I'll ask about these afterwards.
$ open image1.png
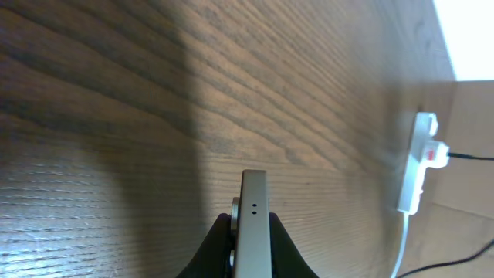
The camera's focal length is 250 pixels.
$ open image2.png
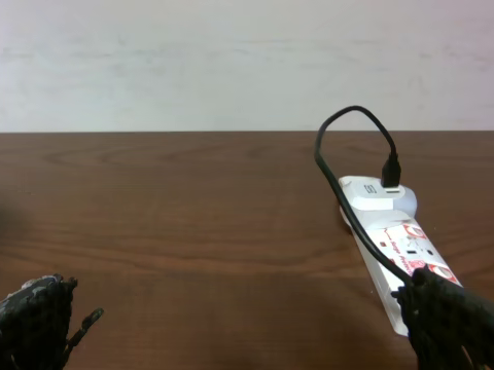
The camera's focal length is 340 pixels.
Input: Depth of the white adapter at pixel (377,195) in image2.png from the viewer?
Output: 341 millimeters
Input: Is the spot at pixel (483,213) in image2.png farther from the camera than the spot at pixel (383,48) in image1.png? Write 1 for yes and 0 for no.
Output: 1
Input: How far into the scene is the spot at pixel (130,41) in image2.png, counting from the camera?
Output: 538 millimeters
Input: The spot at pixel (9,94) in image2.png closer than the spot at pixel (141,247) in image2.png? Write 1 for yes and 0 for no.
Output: 0
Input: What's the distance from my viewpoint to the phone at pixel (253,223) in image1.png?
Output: 66 millimeters
